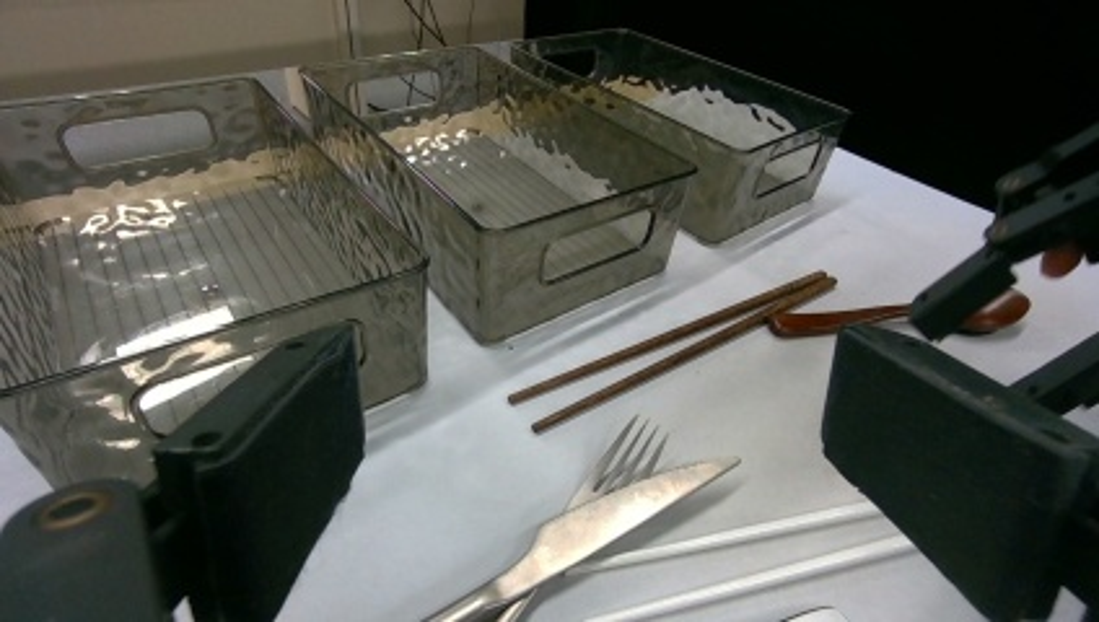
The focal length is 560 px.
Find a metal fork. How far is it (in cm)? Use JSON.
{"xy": [623, 467], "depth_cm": 26.1}
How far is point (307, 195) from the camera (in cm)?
37.1
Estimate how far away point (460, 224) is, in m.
0.280
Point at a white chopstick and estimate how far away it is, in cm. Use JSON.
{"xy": [887, 548], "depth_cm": 24.3}
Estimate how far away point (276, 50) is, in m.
1.264
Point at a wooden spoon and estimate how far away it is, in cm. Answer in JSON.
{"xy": [791, 325], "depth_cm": 34.4}
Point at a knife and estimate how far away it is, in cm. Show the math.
Pixel: (600, 522)
Endpoints: (568, 514), (592, 554)
Span in pixels = sqrt((592 - 568)**2 + (554 - 514)**2) = 47 px
Real span ~ 1.8 cm
Distance from the camera = focal length * real span / span in pixels = 560 * 1.8 / 47 = 21.4 cm
